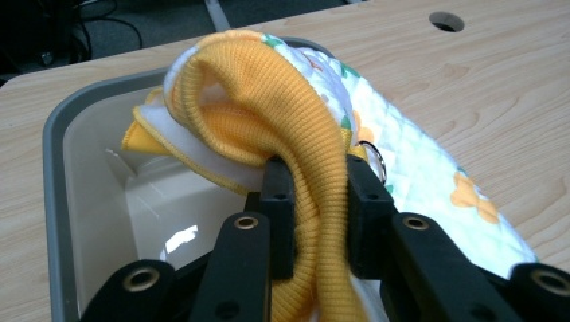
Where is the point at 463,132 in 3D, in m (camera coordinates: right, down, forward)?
(0.185, -0.030, 0.302)

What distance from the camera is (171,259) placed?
212 millimetres

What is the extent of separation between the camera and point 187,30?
139.5 centimetres

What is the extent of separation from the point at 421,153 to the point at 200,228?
167 millimetres

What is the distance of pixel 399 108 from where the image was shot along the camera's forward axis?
316mm

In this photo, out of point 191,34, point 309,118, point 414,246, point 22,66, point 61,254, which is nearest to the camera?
point 414,246

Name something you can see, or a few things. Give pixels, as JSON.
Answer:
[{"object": "metal ring", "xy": [375, 157]}]

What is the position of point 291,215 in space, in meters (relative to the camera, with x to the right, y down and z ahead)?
(0.002, 0.014, 0.077)

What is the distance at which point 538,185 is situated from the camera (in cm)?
27.1

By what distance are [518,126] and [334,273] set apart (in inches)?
13.23

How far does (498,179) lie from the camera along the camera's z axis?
0.273 meters

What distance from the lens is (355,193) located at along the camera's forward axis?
8.0 centimetres

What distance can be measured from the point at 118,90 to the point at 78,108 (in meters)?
0.027

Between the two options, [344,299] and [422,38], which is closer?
[344,299]

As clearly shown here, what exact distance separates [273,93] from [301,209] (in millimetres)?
37

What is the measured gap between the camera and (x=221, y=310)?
4.9cm

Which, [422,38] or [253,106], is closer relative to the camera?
[253,106]

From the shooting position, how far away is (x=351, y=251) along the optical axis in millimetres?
82
